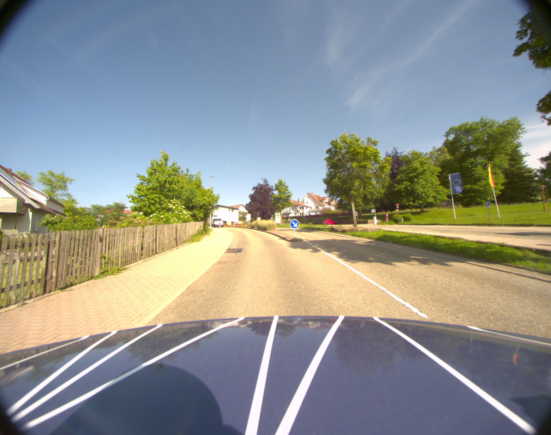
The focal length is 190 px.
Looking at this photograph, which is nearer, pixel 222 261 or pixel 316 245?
pixel 222 261

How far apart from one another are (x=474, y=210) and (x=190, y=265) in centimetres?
5061

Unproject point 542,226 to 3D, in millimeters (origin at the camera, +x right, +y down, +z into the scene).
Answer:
(25546, 706, 18597)

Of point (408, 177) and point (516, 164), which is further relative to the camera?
point (516, 164)

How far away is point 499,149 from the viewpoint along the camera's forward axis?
4451 cm

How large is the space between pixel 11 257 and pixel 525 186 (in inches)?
3615

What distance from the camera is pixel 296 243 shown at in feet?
39.7

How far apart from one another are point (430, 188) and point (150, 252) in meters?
48.2

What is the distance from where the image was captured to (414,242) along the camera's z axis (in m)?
9.73

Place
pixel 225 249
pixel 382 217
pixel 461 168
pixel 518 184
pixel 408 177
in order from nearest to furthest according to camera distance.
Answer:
pixel 225 249 < pixel 408 177 < pixel 382 217 < pixel 461 168 < pixel 518 184

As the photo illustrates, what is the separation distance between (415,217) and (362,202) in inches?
439

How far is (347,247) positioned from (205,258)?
709cm

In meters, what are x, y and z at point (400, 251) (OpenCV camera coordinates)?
(5.57, 1.44, 8.69)

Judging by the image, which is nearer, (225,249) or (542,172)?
(225,249)

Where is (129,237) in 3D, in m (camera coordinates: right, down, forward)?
(-4.71, 0.58, 6.20)

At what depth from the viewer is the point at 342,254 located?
8626mm

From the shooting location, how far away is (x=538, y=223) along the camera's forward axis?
64.0ft

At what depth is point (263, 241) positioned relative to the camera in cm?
1363

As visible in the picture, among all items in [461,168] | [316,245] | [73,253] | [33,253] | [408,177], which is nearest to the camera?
[33,253]

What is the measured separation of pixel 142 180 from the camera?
13.8 metres

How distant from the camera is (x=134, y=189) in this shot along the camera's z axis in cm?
1430

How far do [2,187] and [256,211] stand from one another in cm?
5817

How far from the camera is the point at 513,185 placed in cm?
5601
